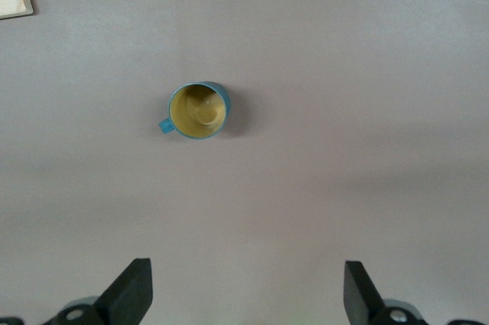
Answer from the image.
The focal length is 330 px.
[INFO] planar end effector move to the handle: 0.146 metres left; 0.056 metres up
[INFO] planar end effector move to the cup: 0.109 metres left; 0.088 metres up
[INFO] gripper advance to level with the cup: 0.407 metres
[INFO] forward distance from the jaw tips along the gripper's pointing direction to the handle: 0.337 metres
